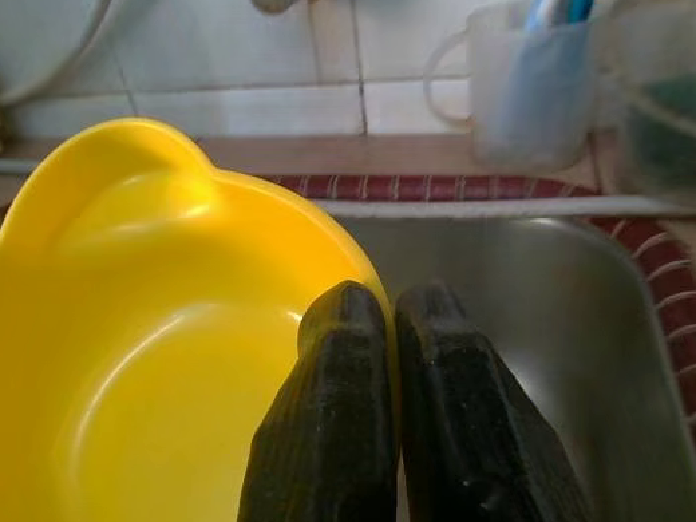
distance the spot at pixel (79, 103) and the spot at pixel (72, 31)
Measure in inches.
~2.2 in.
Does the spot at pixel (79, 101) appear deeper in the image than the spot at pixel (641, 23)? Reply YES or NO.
YES.
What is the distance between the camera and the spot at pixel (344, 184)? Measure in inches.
~13.0 in.
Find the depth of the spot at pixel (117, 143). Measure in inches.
~5.4 in.
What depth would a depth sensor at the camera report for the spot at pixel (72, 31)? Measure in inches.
~15.7 in.
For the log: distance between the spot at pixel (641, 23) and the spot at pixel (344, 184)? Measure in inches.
~6.7 in.
